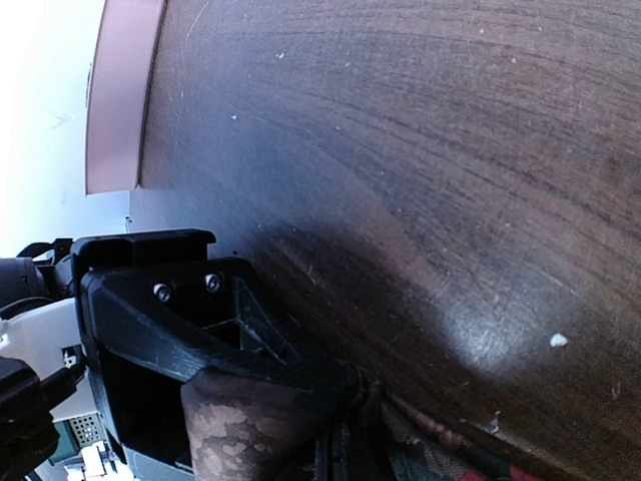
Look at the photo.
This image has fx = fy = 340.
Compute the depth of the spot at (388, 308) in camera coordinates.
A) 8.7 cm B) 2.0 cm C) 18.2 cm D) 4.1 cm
A
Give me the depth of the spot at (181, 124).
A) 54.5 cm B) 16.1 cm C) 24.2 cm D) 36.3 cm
C
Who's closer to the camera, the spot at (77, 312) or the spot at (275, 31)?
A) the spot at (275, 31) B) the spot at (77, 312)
B
